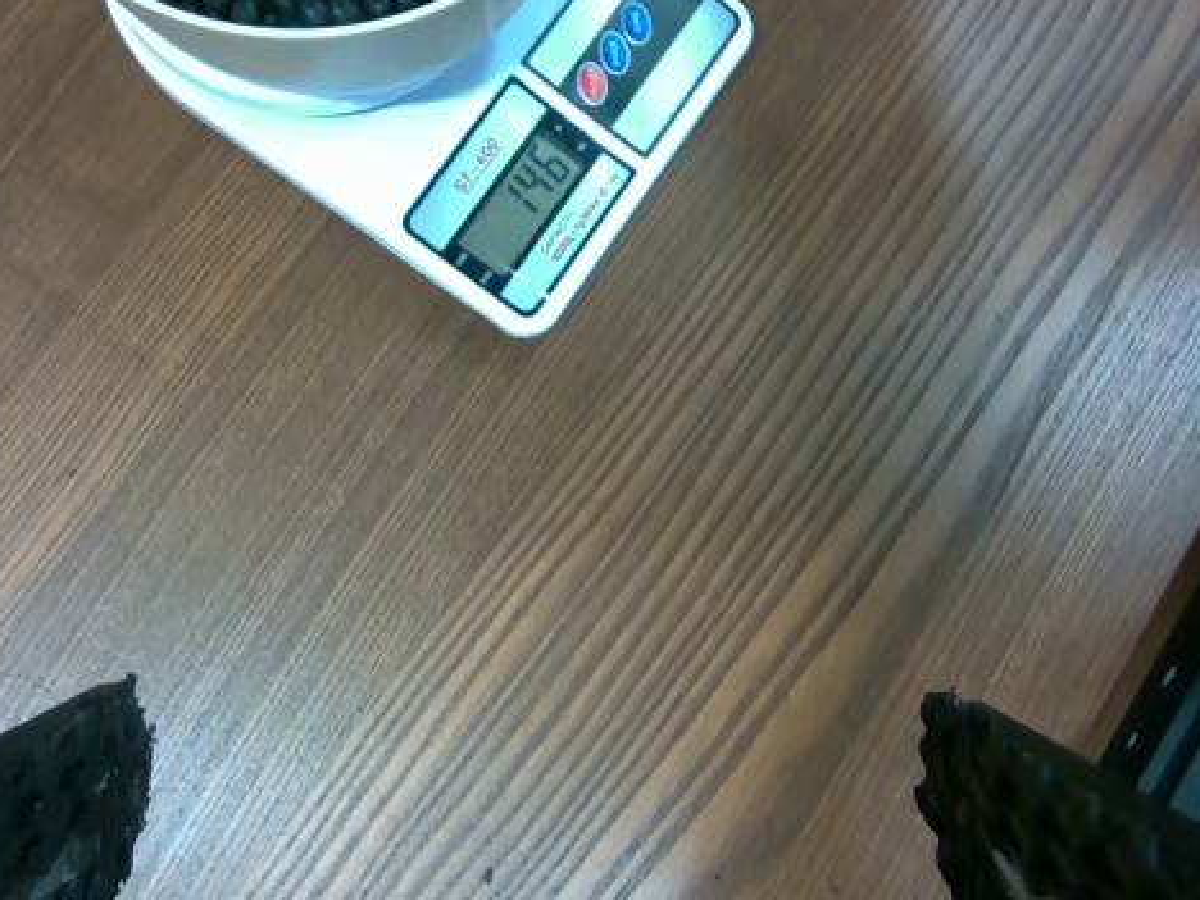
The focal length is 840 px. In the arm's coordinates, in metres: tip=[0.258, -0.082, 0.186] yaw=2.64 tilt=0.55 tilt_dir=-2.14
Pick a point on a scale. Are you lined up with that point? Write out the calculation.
Scale: at (491, 173)
Spot straight below the gripper: (525, 591)
Error right in the picture ≈ -0.015 m
Error up in the picture ≈ 0.144 m
Picture right, in the arm's axes = (cos(yaw), sin(yaw)) = (cos(2.64), sin(2.64)) = (-0.877, 0.481)
Picture up, in the arm's axes = (-sin(yaw), cos(yaw)) = (-0.481, -0.877)
Move = error right × picture right + error up × picture up = -0.015 × (-0.877, 0.481) + 0.144 × (-0.481, -0.877) = (-0.056, -0.134) m
Target = tip + move = (0.258, -0.082) + (-0.056, -0.134) = (0.202, -0.216) m
Distance to move = √((-0.056)² + (-0.134)²) = 0.145 m
Lined up (within 0.02 m)? 0.145 ≥ 0.02, so no
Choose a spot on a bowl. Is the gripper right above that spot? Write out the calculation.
Bowl: at (373, 57)
Spot straight below the gripper: (525, 591)
Error right in the picture ≈ -0.043 m
Error up in the picture ≈ 0.142 m
Picture right, in the arm's axes = (cos(yaw), sin(yaw)) = (cos(2.64), sin(2.64)) = (-0.877, 0.481)
Picture up, in the arm's axes = (-sin(yaw), cos(yaw)) = (-0.481, -0.877)
Move = error right × picture right + error up × picture up = -0.043 × (-0.877, 0.481) + 0.142 × (-0.481, -0.877) = (-0.031, -0.145) m
Target = tip + move = (0.258, -0.082) + (-0.031, -0.145) = (0.227, -0.227) m
Distance to move = √((-0.031)² + (-0.145)²) = 0.148 m
Lined up (within 0.02 m)? 0.148 ≥ 0.02, so no
